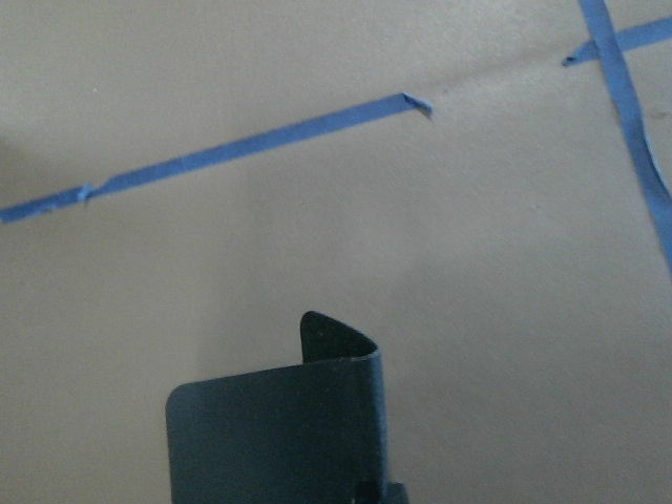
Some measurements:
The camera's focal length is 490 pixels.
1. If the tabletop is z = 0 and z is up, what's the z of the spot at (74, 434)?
0.000 metres
